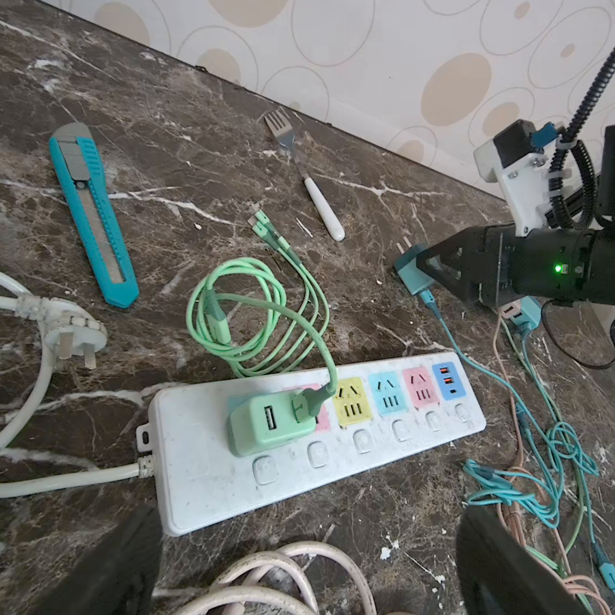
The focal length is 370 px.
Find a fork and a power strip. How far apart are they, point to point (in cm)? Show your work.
Fork: pixel (277, 121), depth ≈ 44.1 cm
Power strip: pixel (405, 406), depth ≈ 31.8 cm
Gap across the image ≈ 31.8 cm
Depth gap = 44.1 - 31.8 = 12.3 cm
Straight-line distance = sqrt(gap across the image^2 + depth gap^2) = sqrt(31.8^2 + 12.3^2) = 34.1 cm
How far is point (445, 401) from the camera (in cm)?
34.5
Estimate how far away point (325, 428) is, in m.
0.270
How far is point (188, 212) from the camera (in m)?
0.333
